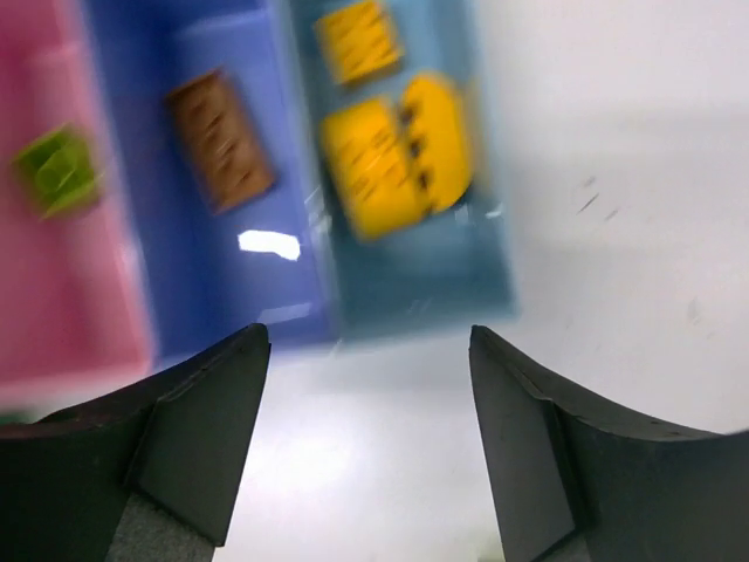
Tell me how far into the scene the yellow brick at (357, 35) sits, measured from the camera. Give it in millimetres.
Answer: 219
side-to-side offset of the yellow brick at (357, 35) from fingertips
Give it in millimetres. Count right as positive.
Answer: -8
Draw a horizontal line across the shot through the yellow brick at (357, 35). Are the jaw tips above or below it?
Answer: below
